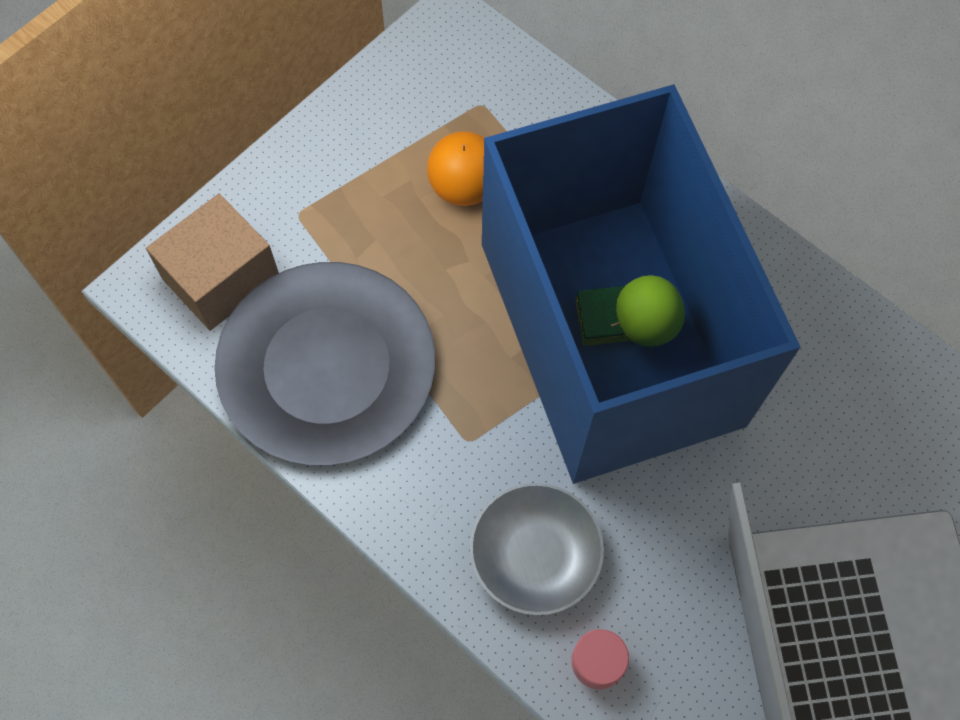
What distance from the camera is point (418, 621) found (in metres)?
1.852

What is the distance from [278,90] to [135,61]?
303 millimetres

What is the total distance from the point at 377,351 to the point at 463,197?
0.199 metres

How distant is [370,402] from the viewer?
1262 mm

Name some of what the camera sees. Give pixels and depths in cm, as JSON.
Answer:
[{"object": "bowl", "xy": [536, 548], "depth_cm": 120.3}, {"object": "cylinder", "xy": [600, 659], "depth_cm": 113.2}]

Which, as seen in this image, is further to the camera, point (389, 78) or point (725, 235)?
point (389, 78)

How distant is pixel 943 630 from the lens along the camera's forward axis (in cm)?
116.8

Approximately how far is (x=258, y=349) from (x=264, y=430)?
97mm

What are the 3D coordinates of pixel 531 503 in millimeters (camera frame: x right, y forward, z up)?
(53, 1214, -149)

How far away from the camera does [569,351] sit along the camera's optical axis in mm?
1053

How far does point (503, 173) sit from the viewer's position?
1123 millimetres

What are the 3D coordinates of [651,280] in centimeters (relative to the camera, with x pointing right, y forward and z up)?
(17.8, 121.7, 8.3)

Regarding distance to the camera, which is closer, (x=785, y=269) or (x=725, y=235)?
(x=725, y=235)

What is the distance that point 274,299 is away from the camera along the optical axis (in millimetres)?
1298

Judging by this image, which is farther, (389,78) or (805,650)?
(389,78)

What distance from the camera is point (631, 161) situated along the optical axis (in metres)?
1.264

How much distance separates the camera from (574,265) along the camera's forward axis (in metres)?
1.329

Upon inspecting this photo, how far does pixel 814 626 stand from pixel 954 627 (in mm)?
141
